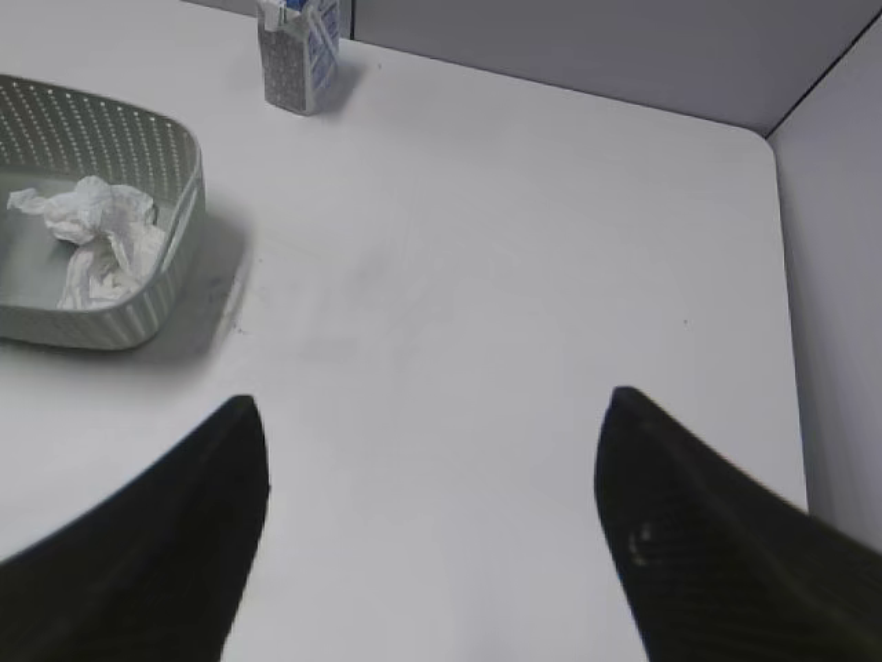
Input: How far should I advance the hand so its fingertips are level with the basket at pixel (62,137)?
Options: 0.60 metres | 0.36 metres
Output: 0.36 metres
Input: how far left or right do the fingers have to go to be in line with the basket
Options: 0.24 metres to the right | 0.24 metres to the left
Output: 0.24 metres to the left
